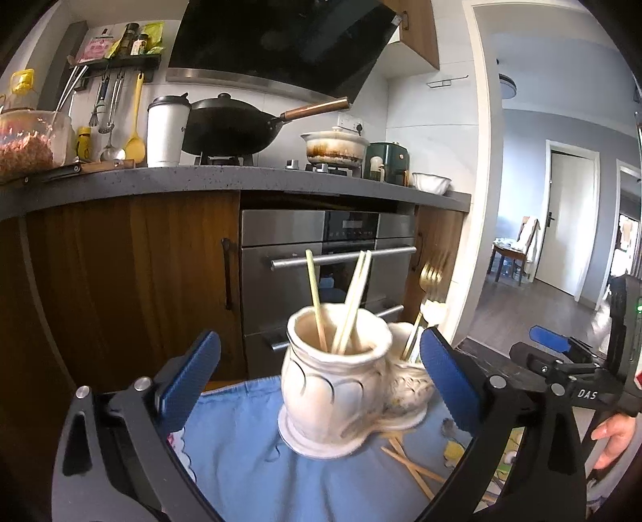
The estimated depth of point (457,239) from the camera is 104.3 centimetres.
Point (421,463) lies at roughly 19.1 centimetres from the camera.
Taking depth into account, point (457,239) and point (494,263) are 230.2 centimetres apart.
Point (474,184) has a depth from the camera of 94.7 centimetres.
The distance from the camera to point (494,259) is 264.2 centimetres.
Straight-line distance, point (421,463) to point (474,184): 114.4 centimetres.
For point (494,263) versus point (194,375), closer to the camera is point (194,375).
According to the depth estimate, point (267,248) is 51.6 centimetres from the camera.
